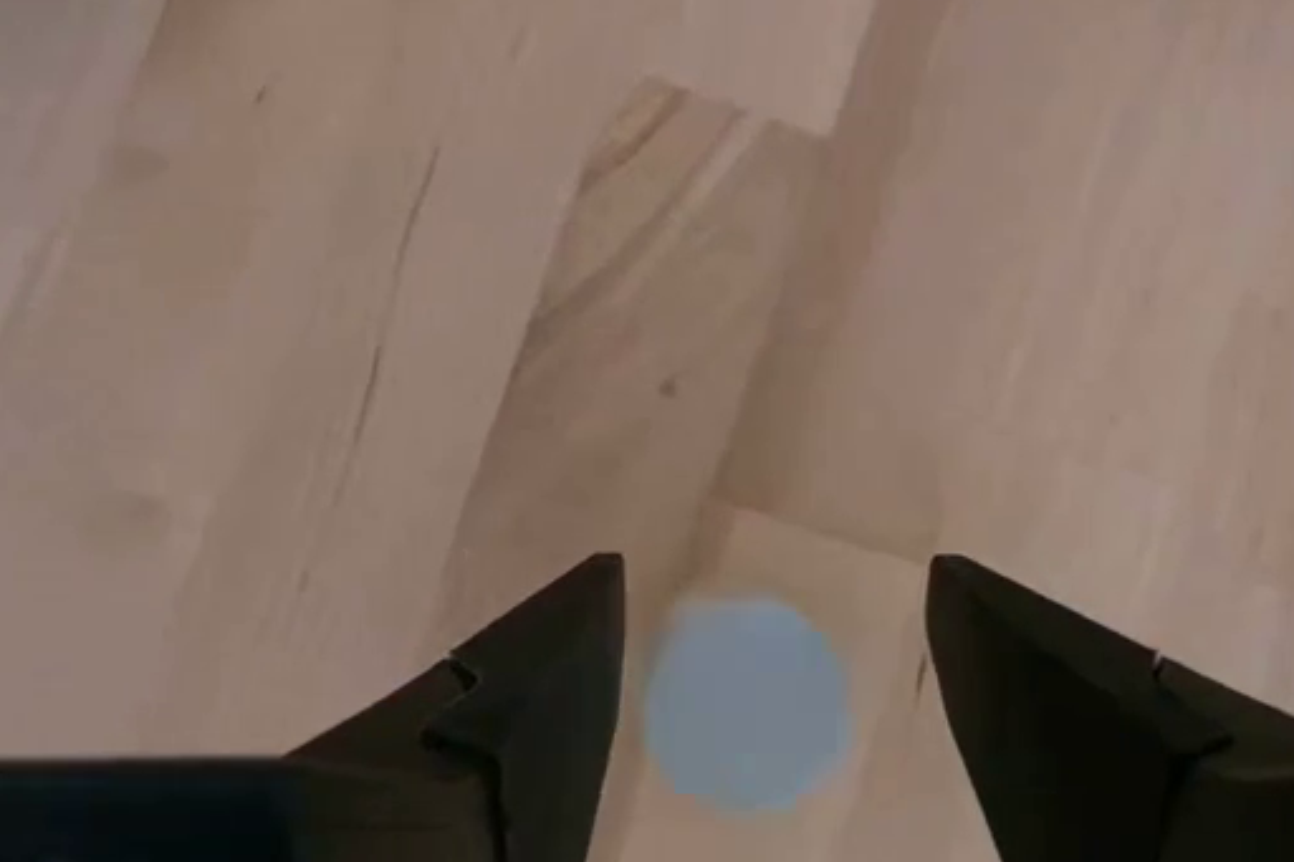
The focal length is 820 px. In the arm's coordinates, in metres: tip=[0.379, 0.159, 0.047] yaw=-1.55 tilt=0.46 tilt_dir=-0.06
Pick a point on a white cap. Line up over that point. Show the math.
White cap: pixel (749, 701)
Spot straight below the gripper: (756, 565)
Error right in the picture: about -0.002 m
Error up in the picture: about -0.025 m
Picture right, in the arm's axes = (cos(yaw), sin(yaw)) = (cos(-1.55), sin(-1.55)) = (0.021, -1.000)
Picture up, in the arm's axes = (-sin(yaw), cos(yaw)) = (1.000, 0.021)
Move = error right * picture right + error up * picture up = -0.002 * (0.021, -1.000) + (-0.025) * (1.000, 0.021) = (-0.025, 0.001) m
Goal = tip + move = (0.379, 0.159) + (-0.025, 0.001) = (0.354, 0.160) m
Length of the move = sqrt((-0.025)^2 + 0.001^2) = 0.025 m
Already lined up (within 0.02 m)? 0.025 >= 0.02, so no
